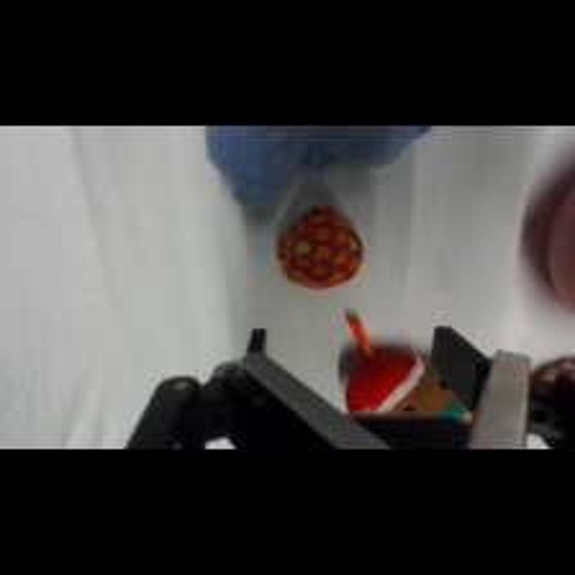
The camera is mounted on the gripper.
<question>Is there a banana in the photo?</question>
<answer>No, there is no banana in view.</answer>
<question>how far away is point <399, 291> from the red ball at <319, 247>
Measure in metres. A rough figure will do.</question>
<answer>Roughly 0.11 metres.</answer>
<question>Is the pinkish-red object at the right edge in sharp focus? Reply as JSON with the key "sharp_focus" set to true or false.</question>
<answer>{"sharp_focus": false}</answer>
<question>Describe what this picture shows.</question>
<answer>A black and grey gripper is held over a white cloth surface with a fuzzy blue item, a small rounded orange and dark red patterned object, a brown toy with a red and white hat, and a blurry pinkish-red object at the right edge.</answer>
